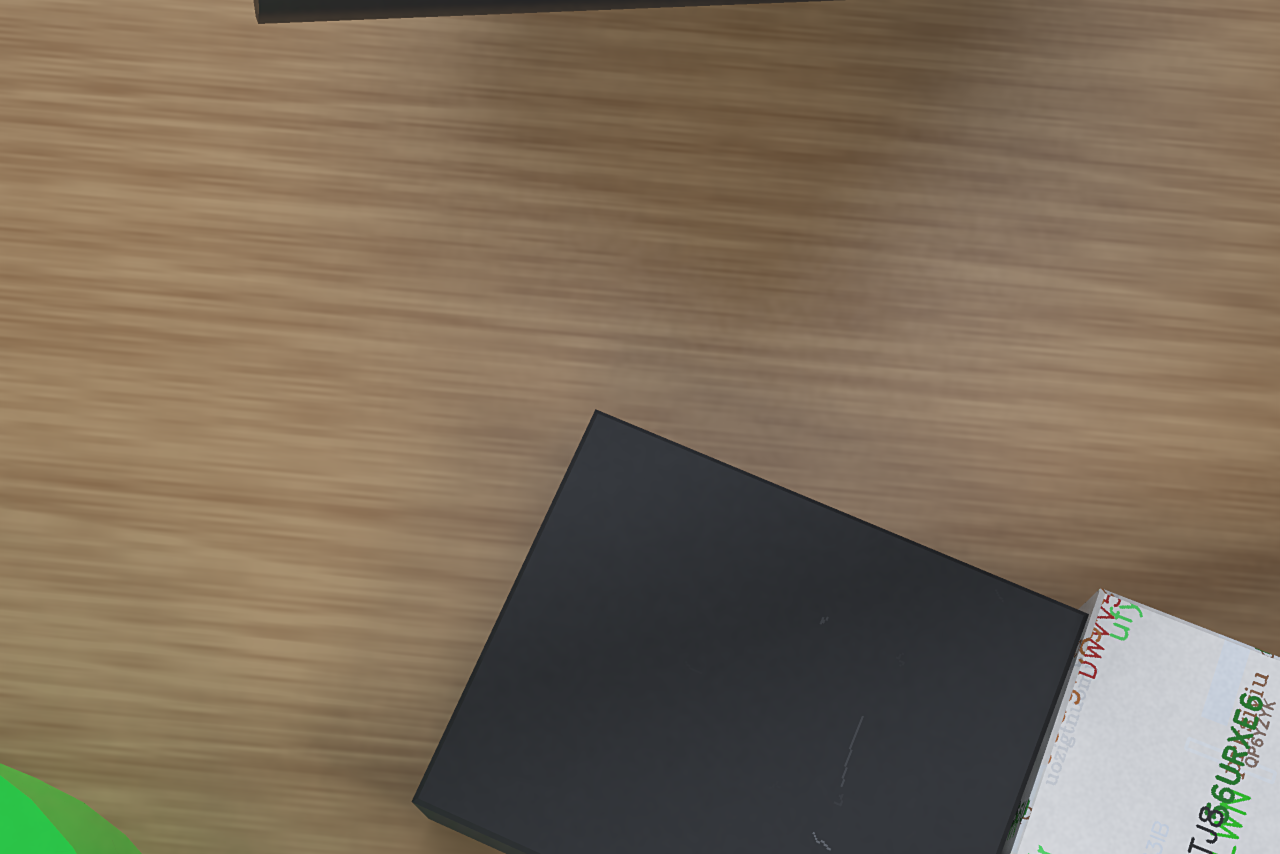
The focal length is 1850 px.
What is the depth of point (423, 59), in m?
0.34
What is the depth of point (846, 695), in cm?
27.8
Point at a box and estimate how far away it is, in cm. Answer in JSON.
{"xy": [743, 676], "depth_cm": 27.9}
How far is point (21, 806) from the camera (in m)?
0.25
